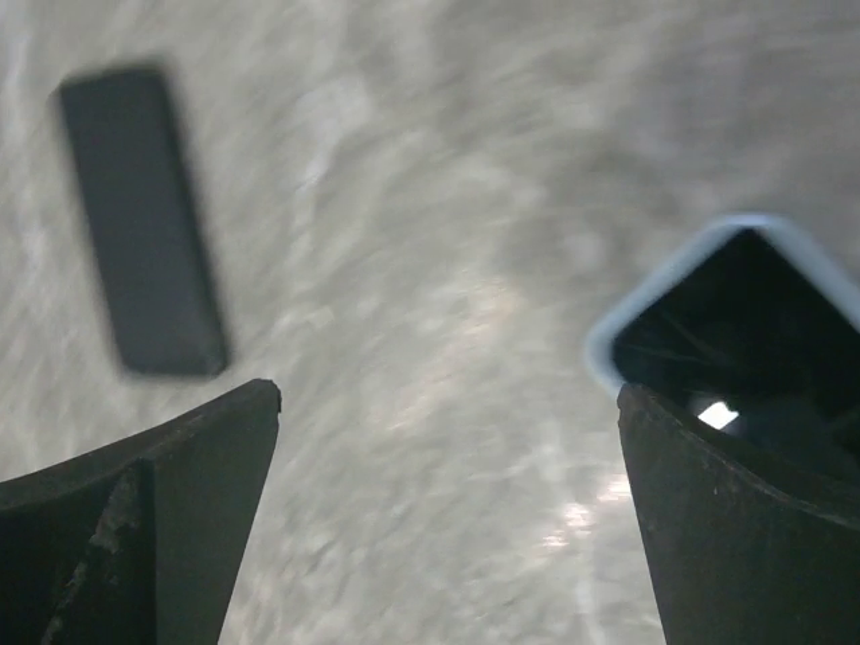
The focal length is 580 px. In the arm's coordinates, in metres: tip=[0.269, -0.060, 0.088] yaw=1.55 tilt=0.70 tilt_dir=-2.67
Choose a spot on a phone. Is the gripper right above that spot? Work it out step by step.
Phone: pixel (118, 114)
Going straight down, the gripper lands at: (533, 318)
Gap right in the picture ≈ -0.192 m
Gap up in the picture ≈ 0.080 m
Picture right, in the arm's axes = (cos(yaw), sin(yaw)) = (cos(1.55), sin(1.55)) = (0.021, 1.000)
Picture up, in the arm's axes = (-sin(yaw), cos(yaw)) = (-1.000, 0.021)
Move = gap right × picture right + gap up × picture up = -0.192 × (0.021, 1.000) + 0.080 × (-1.000, 0.021) = (-0.084, -0.190) m
Goal = tip + move = (0.269, -0.060) + (-0.084, -0.190) = (0.185, -0.250) m
Length of the move = √((-0.084)² + (-0.190)²) = 0.208 m
Lined up (within 0.02 m)? 0.208 ≥ 0.02, so no
